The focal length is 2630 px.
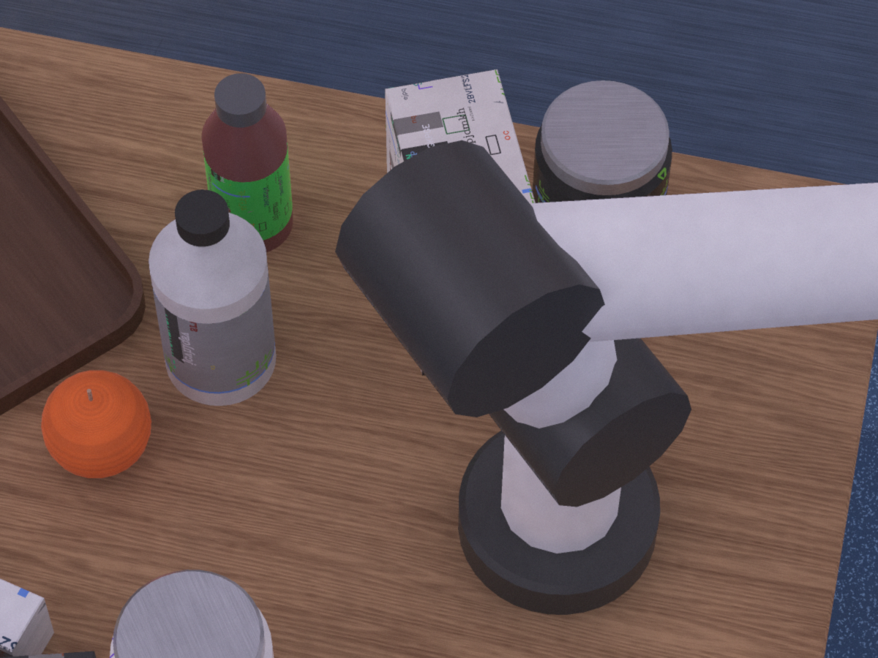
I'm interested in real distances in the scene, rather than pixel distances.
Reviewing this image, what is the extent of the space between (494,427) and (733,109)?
21.08 inches

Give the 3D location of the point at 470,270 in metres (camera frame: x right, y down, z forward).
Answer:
(0.014, -0.026, 1.197)

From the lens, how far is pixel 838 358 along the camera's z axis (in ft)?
5.283

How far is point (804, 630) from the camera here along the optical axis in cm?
151.6

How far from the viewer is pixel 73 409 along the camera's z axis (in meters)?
1.524

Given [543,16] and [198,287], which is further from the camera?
[543,16]

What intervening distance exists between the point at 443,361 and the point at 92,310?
1.555ft

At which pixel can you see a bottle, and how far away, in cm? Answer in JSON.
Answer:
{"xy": [213, 302], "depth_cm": 149.4}

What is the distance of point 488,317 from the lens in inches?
46.75

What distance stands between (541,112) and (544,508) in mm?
685

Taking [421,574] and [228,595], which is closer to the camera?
[228,595]

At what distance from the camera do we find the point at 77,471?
1536 millimetres

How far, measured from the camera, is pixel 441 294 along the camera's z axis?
1.199 m

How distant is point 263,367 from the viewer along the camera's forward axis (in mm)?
1580

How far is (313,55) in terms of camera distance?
2.091m

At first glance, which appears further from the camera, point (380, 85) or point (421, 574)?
point (380, 85)

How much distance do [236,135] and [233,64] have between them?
0.583m

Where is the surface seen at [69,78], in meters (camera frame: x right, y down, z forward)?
(-0.241, -0.163, 1.717)
